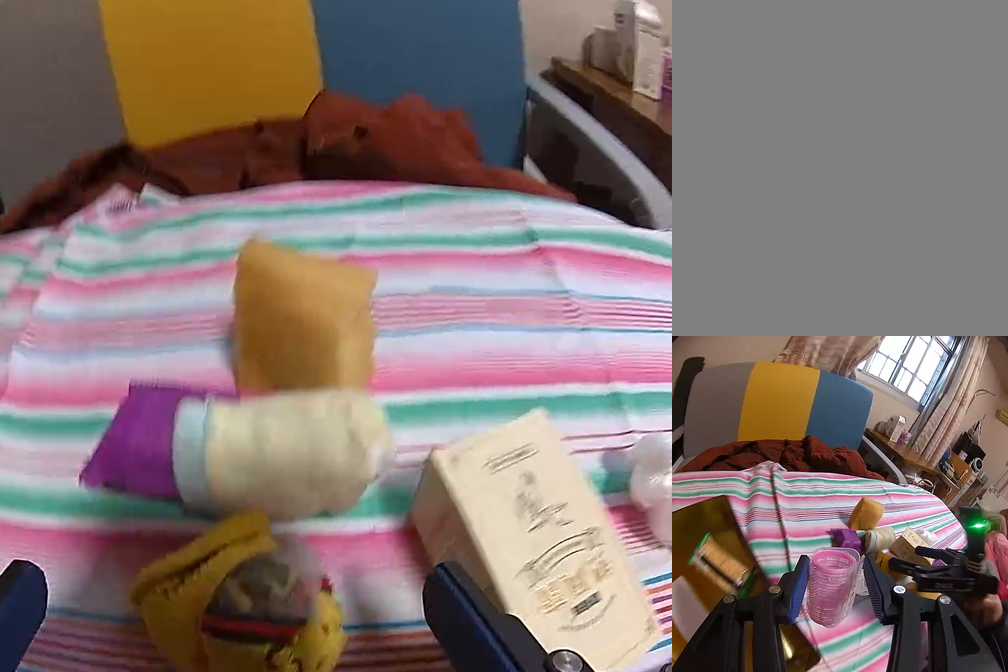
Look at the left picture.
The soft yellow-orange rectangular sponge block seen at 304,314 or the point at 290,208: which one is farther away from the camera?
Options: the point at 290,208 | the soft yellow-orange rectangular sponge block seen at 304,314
the point at 290,208

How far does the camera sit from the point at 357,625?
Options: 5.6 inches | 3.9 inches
5.6 inches

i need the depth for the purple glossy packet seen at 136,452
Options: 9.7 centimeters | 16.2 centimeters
16.2 centimeters

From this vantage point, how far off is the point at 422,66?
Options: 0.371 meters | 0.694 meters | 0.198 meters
0.694 meters

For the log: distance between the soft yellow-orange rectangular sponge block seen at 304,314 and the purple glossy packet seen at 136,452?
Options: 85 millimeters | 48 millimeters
85 millimeters

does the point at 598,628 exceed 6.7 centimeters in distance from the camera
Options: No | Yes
Yes

